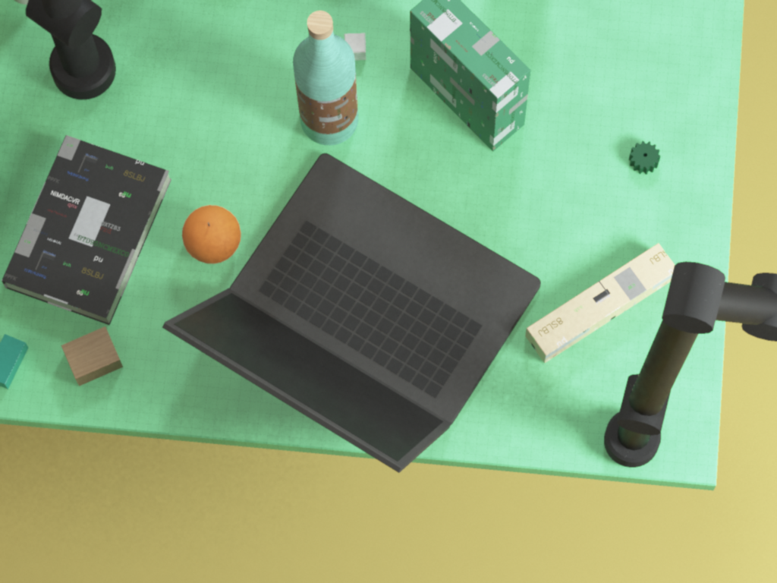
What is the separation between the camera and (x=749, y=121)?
395.1cm

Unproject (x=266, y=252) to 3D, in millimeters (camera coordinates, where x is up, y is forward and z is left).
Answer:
(50, 2958, 155)

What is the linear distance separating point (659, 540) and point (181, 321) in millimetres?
1228

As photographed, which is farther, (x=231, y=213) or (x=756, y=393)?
(x=756, y=393)

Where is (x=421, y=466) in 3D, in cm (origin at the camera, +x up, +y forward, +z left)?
(-28.3, 377.7, -5.4)

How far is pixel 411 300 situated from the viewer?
293.6cm

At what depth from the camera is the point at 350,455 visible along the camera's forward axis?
9.541 feet

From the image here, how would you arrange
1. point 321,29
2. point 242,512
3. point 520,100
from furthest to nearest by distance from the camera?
point 242,512, point 520,100, point 321,29

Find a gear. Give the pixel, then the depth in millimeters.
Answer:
(644, 157), 2982 millimeters

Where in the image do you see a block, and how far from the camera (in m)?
(11, 358), 2.907 m

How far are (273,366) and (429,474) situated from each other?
102.8 cm

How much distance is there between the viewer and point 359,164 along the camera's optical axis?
3.005 m

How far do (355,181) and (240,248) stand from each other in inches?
6.72

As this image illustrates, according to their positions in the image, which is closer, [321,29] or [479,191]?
[321,29]

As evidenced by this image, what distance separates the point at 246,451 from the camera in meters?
3.788

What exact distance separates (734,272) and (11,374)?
1429 millimetres

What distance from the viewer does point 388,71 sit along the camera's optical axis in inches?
119.84

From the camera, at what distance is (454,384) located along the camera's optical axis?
2902mm

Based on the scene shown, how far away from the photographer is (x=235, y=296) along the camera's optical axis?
9.608 feet
